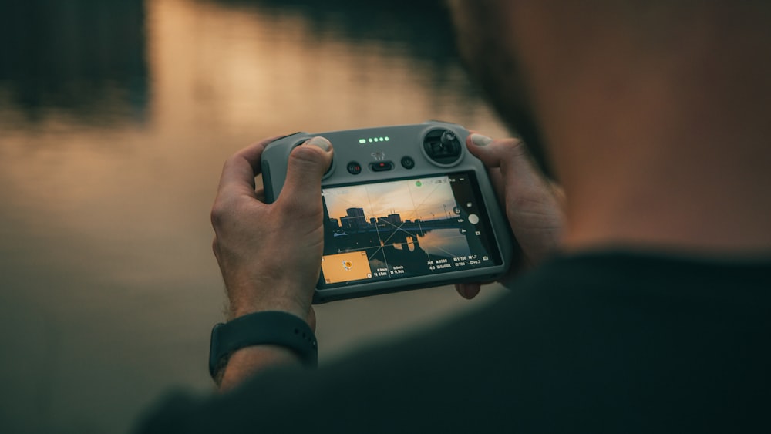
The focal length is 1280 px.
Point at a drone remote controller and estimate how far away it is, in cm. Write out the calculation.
Location: (401, 209)
Edge pixels: (262, 172), (512, 241)
Apparent size = sqrt((512 - 262)^2 + (241 - 172)^2) = 259 px
Actual size ≈ 18.2 cm
Depth = focal length * actual size / apparent size = 1280 * 18.2 / 259 = 89.9 cm
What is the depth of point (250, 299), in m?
0.744
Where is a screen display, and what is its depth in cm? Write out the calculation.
Location: (404, 229)
Edge pixels: (324, 240), (489, 220)
Apparent size = sqrt((489 - 324)^2 + (240 - 220)^2) = 166 px
Actual size ≈ 11.6 cm
Depth = focal length * actual size / apparent size = 1280 * 11.6 / 166 = 89.4 cm
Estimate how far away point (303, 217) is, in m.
0.798
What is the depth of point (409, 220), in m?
0.898
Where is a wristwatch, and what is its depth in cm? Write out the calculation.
Location: (262, 335)
Edge pixels: (211, 341), (314, 334)
Apparent size = sqrt((314 - 211)^2 + (341 - 334)^2) = 103 px
Actual size ≈ 5.7 cm
Depth = focal length * actual size / apparent size = 1280 * 5.7 / 103 = 70.8 cm
